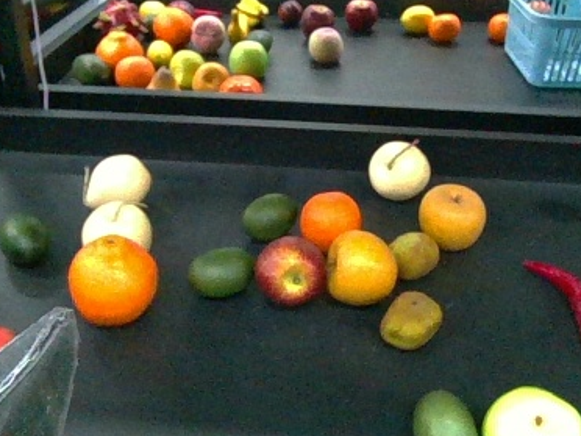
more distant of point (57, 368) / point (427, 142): point (427, 142)
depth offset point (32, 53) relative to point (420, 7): -65 cm
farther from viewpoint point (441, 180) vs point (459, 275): point (441, 180)
